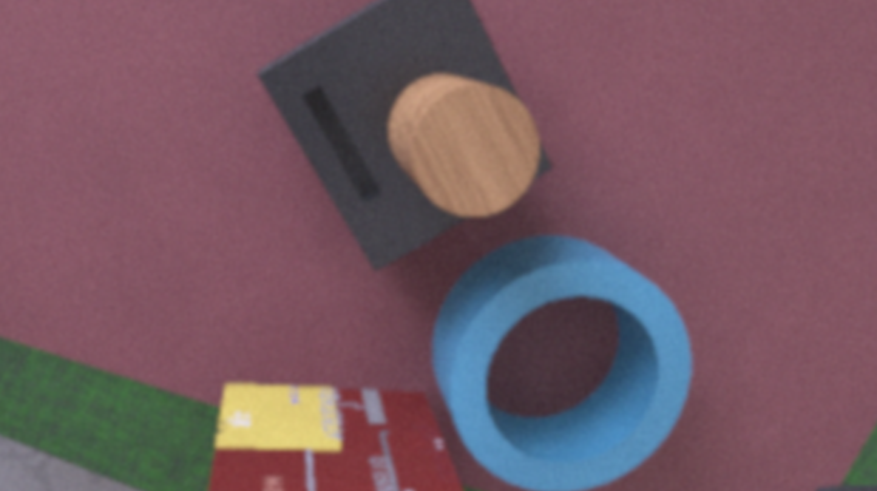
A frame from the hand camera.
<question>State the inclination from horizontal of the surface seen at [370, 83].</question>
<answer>0 degrees.</answer>
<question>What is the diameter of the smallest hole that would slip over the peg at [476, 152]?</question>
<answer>4 cm.</answer>
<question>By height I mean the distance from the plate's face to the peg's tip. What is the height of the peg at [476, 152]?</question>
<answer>6 cm.</answer>
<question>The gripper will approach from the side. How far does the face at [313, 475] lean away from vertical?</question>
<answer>0 degrees.</answer>
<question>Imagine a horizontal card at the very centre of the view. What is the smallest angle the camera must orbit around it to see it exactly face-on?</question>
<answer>16 degrees.</answer>
